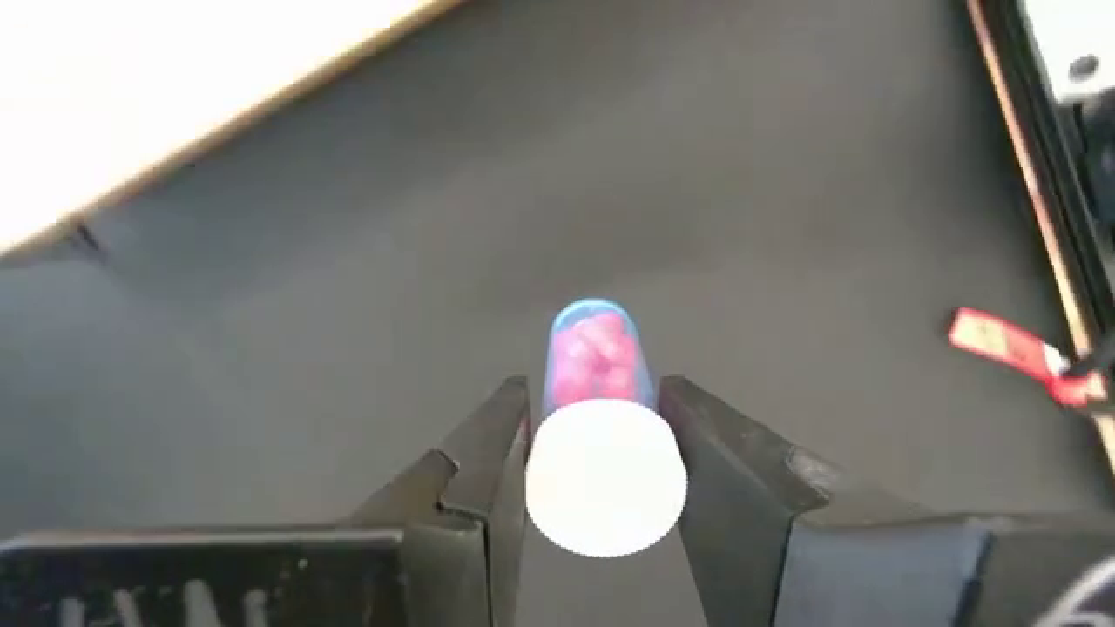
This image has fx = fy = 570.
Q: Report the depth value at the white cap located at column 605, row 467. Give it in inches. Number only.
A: 3.2
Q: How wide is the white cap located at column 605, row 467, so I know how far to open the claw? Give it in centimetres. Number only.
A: 2.3
